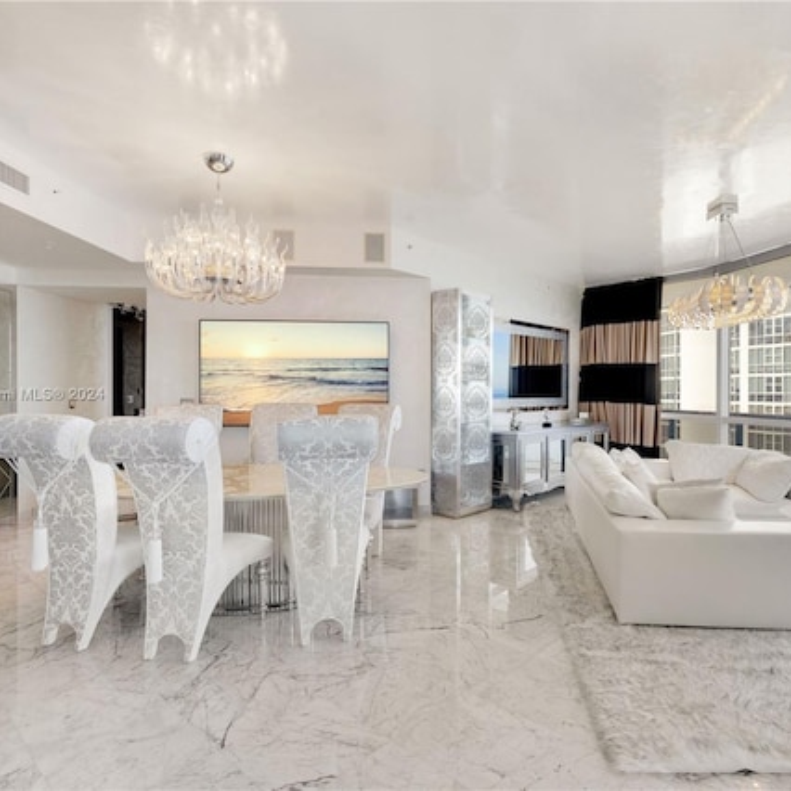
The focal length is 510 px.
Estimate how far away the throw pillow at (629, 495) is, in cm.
282.2
